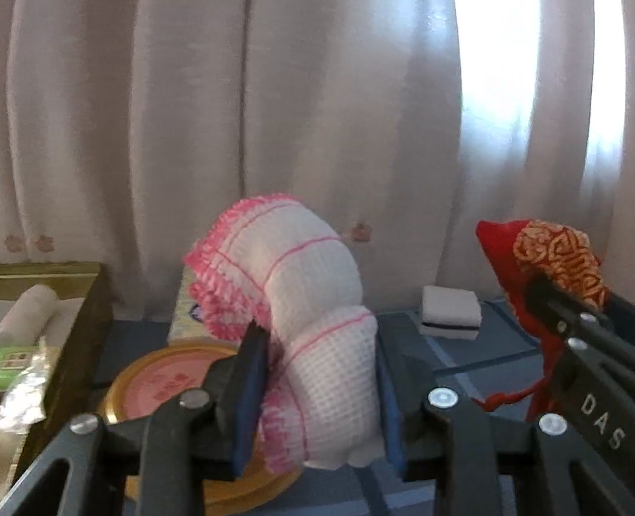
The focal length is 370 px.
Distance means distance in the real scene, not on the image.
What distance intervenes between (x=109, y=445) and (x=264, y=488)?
97 mm

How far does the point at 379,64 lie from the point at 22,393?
33.2cm

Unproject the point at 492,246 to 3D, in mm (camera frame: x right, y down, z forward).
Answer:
(86, -5, 169)

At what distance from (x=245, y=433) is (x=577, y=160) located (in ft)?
1.395

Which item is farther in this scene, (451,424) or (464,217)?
(464,217)

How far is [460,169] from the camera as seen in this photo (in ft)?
1.071

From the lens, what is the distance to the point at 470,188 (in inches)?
13.26

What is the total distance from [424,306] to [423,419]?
10.35 inches

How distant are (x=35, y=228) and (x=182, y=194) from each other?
0.151 meters

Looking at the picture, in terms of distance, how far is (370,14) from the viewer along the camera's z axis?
250mm

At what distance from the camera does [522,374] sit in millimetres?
268

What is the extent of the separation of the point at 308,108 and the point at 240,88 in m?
0.059

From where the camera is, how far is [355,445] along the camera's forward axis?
91 mm

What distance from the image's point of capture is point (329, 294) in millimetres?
110

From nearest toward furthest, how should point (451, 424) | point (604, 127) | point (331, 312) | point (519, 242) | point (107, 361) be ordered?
point (451, 424), point (331, 312), point (519, 242), point (107, 361), point (604, 127)

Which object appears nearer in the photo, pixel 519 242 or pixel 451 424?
pixel 451 424

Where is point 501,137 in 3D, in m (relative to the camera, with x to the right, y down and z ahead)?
(0.182, -0.116, 0.320)

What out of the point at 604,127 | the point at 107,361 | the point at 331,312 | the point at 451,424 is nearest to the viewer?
the point at 451,424

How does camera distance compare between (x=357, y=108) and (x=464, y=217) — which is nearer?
(x=357, y=108)

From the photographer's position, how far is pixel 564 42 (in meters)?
0.270

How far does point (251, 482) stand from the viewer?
0.138 metres

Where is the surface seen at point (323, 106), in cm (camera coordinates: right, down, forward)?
(0.5, -12.4, 28.8)

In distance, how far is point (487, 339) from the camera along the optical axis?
31.9 centimetres
